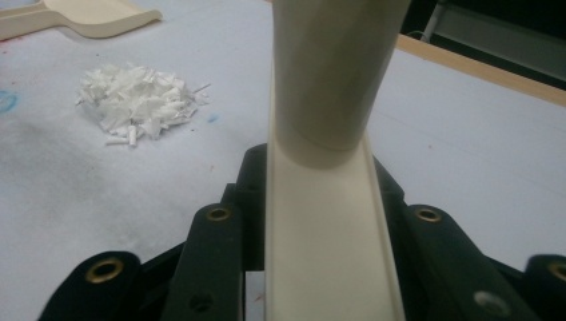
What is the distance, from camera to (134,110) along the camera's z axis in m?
0.245

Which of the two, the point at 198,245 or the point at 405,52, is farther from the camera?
the point at 405,52

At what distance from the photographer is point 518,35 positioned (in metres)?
1.314

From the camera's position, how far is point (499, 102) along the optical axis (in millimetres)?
335

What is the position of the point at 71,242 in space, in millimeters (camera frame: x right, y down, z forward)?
(-137, 54, 187)

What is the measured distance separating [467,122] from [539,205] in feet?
0.339

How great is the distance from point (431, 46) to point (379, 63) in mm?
469

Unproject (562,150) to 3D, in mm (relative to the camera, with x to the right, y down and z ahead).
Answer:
(280, -10, 288)

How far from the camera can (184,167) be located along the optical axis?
235 millimetres

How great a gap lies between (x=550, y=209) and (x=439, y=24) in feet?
5.018

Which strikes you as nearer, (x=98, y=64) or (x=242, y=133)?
(x=242, y=133)

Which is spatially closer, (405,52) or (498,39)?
(405,52)

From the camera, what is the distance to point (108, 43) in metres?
0.353

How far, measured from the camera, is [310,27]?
0.198 ft

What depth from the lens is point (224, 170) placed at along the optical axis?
237 mm

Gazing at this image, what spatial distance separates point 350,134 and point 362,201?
0.063 feet

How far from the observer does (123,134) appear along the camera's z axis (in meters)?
0.253

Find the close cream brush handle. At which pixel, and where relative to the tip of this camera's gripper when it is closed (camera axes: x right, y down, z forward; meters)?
(334, 86), offset (0.003, -0.024, -0.044)
